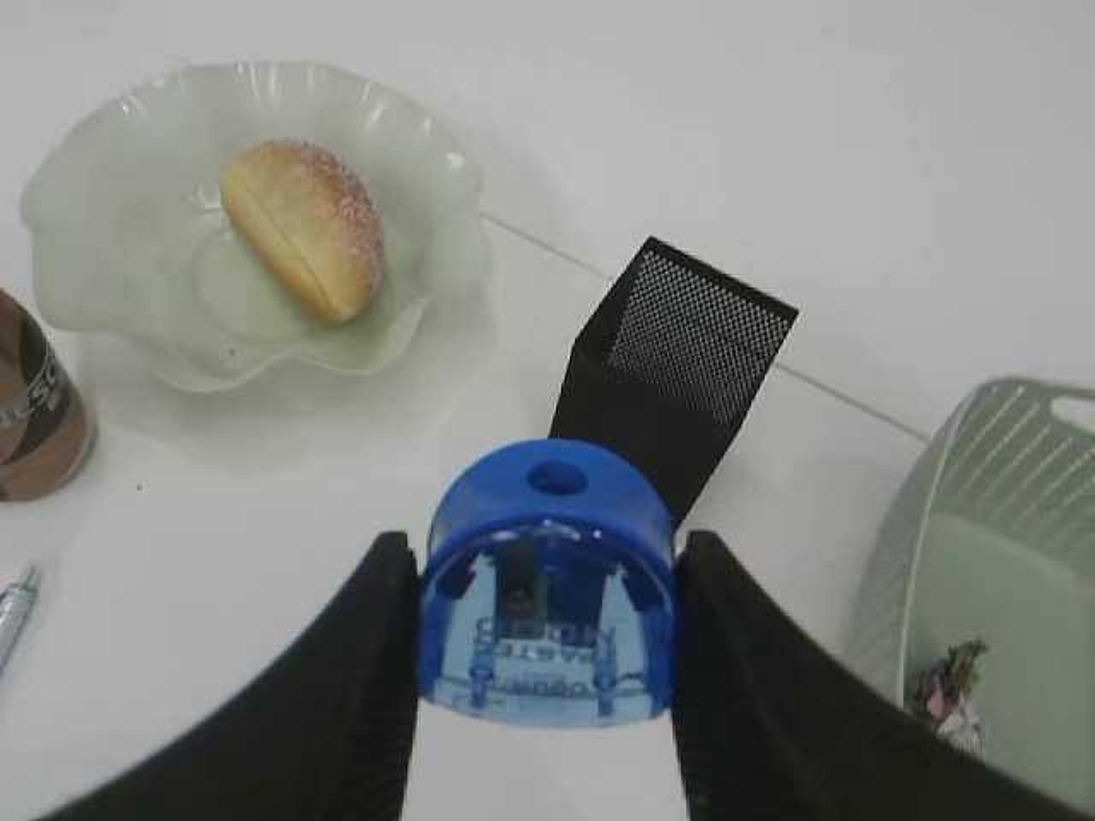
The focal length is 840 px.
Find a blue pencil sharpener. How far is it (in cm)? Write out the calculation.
Pixel: (550, 606)
Endpoints: (544, 724), (555, 440)
Apparent size = sqrt((555 - 544)^2 + (724 - 440)^2) = 284 px
Actual size: about 3.9 cm
Distance from the camera = focal length * actual size / apparent size = 840 * 3.9 / 284 = 11.5 cm
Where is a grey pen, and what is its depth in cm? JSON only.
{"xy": [17, 602], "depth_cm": 33.8}
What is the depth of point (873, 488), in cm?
43.4
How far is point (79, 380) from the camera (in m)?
0.408
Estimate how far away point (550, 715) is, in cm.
11.6
